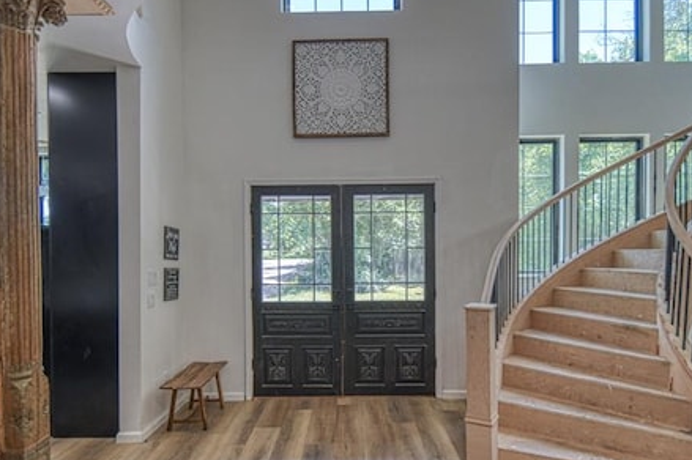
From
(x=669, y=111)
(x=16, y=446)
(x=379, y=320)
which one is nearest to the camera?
(x=16, y=446)

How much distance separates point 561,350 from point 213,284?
3.26m

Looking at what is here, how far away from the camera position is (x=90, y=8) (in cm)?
276

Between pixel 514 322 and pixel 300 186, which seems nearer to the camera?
pixel 514 322

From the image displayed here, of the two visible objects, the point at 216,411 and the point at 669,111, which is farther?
the point at 669,111

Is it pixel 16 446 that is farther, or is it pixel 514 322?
pixel 514 322

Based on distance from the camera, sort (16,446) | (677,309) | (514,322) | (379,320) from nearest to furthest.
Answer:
(16,446)
(677,309)
(514,322)
(379,320)

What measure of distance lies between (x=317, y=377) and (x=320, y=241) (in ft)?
4.53

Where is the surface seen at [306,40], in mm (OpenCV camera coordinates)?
(-405, -1937, 4997)

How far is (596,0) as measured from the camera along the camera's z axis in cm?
609

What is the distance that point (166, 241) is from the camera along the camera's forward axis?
432 cm

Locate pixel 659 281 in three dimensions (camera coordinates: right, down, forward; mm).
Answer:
(2455, 405, 3767)

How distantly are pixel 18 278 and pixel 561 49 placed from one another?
6056 mm

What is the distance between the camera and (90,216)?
3753 mm

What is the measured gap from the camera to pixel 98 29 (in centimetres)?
310

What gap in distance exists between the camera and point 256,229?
194 inches

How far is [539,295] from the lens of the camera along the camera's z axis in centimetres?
436

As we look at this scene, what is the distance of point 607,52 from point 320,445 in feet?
18.6

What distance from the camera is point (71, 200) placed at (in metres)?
3.77

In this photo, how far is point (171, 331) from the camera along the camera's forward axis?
4.42 meters

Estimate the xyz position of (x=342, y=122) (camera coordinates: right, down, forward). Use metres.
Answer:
(-0.03, -1.09, 4.95)

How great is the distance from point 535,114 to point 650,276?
8.57 feet

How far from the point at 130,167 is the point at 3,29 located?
1485 mm
